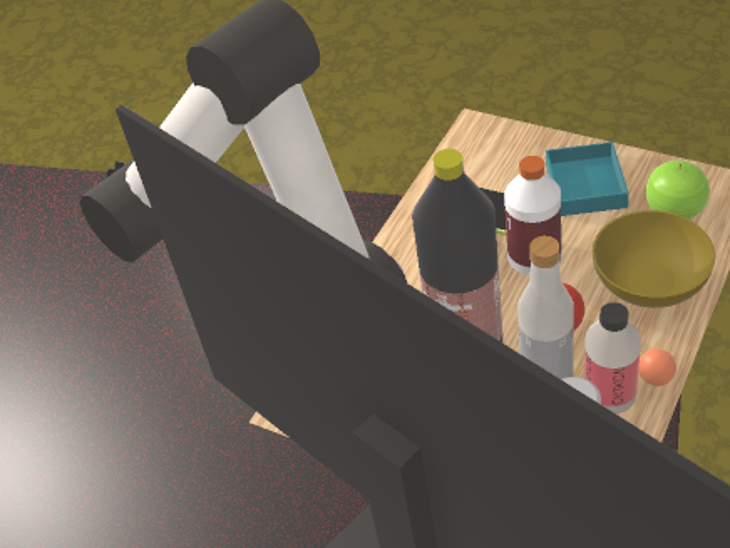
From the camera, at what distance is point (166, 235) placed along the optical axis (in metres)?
1.066

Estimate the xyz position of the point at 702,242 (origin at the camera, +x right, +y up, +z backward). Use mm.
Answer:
(416, 39, -1357)

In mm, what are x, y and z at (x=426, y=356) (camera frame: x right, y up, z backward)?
(45, -60, -812)

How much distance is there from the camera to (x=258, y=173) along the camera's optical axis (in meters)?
2.572

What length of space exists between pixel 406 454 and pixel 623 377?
0.380 meters

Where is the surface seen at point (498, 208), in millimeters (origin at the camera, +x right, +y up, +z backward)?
(179, 88, -1490)

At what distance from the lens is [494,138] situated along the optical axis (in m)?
1.601

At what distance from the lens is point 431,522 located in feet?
3.301

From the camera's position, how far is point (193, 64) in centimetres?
102.1

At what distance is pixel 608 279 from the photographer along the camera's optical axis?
1320mm

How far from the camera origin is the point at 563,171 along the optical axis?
1.530m

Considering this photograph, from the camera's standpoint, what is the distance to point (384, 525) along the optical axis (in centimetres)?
103.2

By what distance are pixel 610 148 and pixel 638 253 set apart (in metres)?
0.195

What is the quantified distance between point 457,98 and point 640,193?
1232 mm

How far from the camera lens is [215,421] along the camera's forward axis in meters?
1.321
